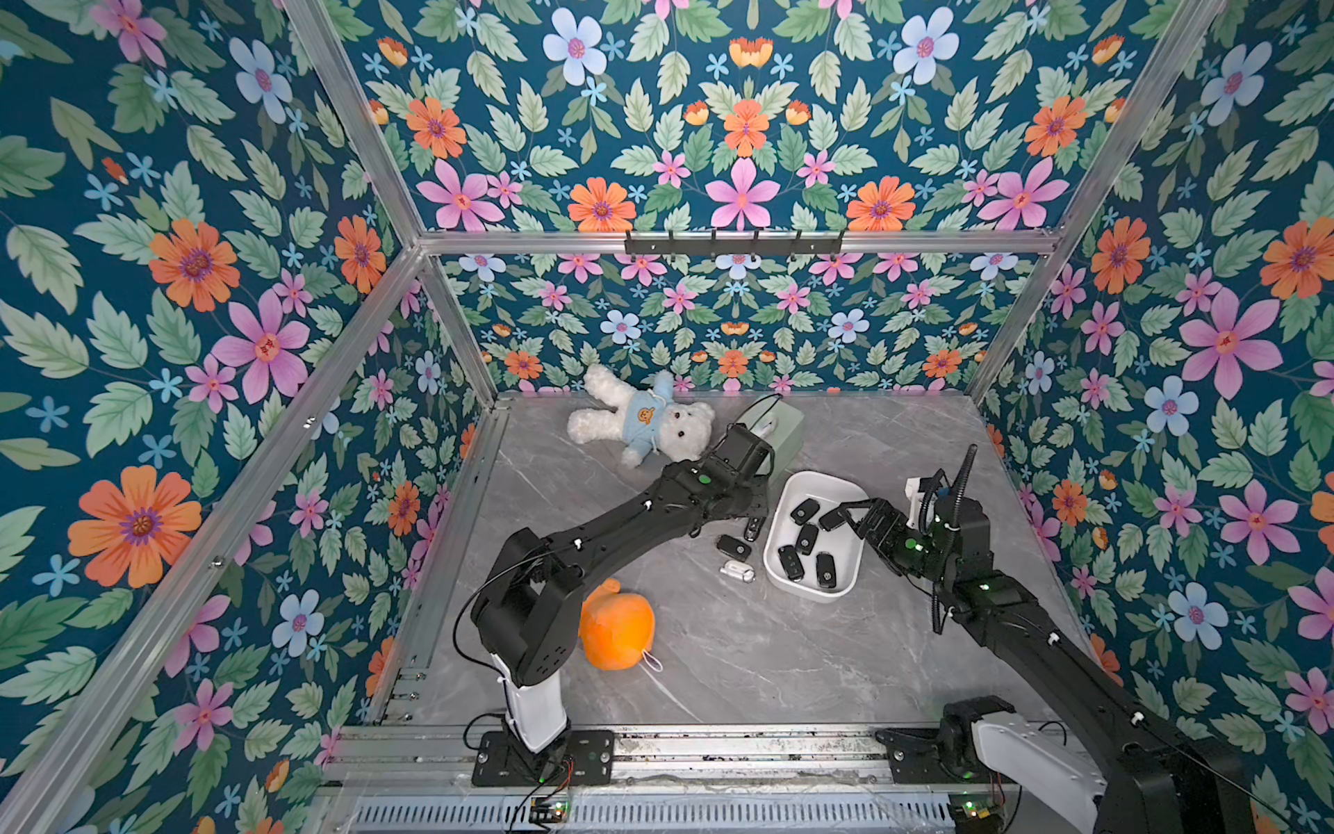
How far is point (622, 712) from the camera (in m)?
0.797
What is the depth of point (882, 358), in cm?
119.3
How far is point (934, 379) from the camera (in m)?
1.240
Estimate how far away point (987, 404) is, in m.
1.232
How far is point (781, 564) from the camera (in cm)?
94.4
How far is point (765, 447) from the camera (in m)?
0.685
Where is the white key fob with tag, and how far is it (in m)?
(734, 568), 0.937 m
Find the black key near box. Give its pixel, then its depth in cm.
(792, 559), 94.1 cm
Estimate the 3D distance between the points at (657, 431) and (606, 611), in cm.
39.5
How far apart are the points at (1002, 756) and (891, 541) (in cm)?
27.7
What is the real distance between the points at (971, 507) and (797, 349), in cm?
61.2
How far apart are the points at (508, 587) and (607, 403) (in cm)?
67.2
